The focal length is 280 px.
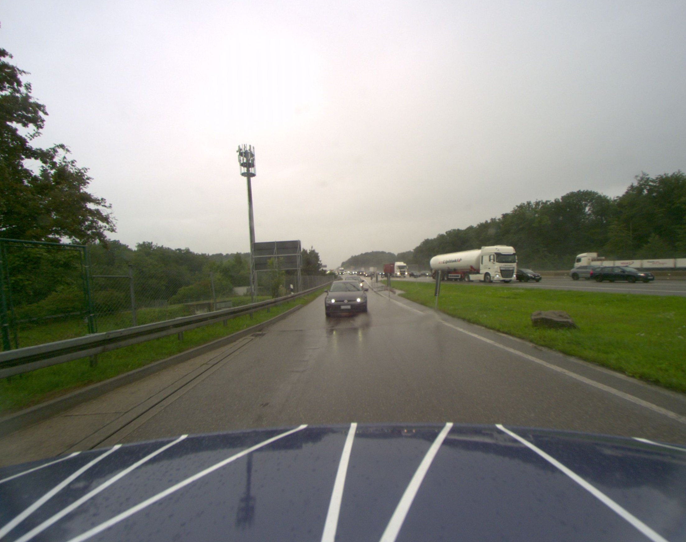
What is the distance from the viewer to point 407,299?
60.4 feet

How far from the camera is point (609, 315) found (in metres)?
9.50

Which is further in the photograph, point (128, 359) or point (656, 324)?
point (656, 324)

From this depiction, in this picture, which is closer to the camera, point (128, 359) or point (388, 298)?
point (128, 359)

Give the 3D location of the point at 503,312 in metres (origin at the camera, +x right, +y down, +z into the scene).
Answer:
(5.96, 1.55, 10.11)

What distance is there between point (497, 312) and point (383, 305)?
21.7ft

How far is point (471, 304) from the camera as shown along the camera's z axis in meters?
12.6

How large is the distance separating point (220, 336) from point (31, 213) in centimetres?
459

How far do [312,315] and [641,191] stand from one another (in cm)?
10788

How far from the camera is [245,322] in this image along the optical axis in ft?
34.2

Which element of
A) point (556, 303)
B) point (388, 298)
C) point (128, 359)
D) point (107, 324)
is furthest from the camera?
point (107, 324)

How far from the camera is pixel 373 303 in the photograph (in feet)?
56.0

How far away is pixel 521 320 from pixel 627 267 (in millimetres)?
45348

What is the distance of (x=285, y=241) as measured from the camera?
26267mm

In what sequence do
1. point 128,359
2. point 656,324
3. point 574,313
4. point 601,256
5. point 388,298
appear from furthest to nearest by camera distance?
1. point 601,256
2. point 388,298
3. point 574,313
4. point 656,324
5. point 128,359

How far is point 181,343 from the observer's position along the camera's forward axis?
6.78m

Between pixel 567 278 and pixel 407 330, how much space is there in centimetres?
3482

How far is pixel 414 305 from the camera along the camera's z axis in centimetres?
1517

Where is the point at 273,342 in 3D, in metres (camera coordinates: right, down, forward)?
(-1.87, 1.95, 7.68)

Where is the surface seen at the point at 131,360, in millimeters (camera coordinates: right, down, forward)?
(-4128, 1753, 5662)

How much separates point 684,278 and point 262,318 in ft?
122

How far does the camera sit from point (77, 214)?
6733 millimetres

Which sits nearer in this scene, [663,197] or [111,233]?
[111,233]
